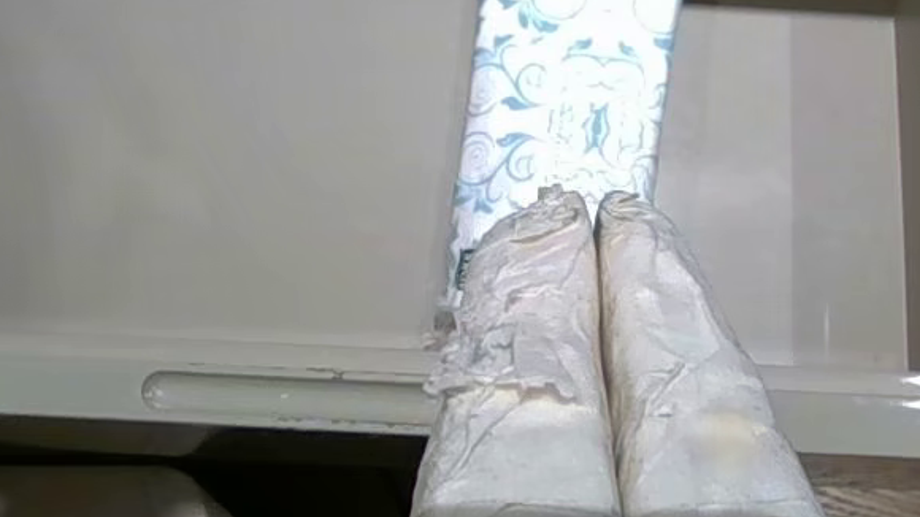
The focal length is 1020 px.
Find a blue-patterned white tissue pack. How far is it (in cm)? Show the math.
Location: (575, 59)
Opposite edges: (467, 111), (658, 129)
Size in the image = √((658 - 467)² + (129 - 111)²) = 192 px
Real size ≈ 9.6 cm
Distance = focal length · real size / size in the image = 1020 · 9.6 / 192 = 51.0 cm
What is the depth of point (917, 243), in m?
0.50
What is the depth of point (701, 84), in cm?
54.6
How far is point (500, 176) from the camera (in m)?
0.50
